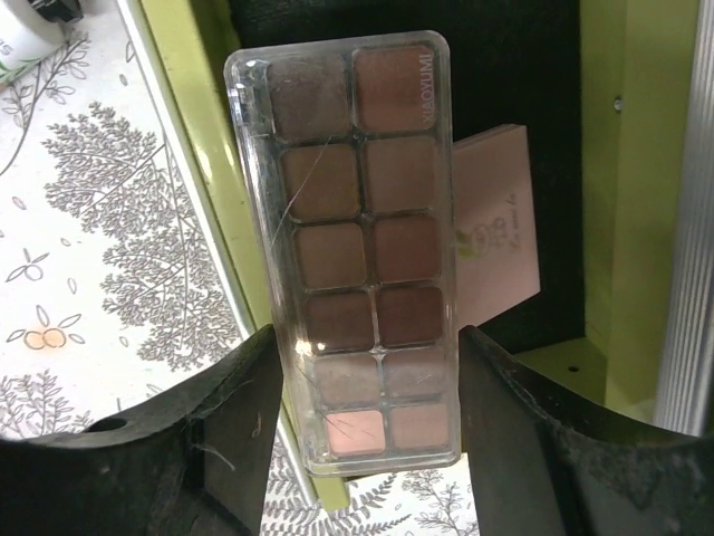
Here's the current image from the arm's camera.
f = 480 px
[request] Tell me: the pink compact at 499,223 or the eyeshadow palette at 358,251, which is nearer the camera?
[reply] The eyeshadow palette.
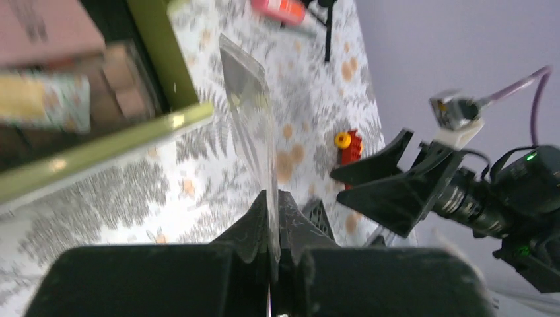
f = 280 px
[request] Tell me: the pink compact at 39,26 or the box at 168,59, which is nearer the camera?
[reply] The pink compact.
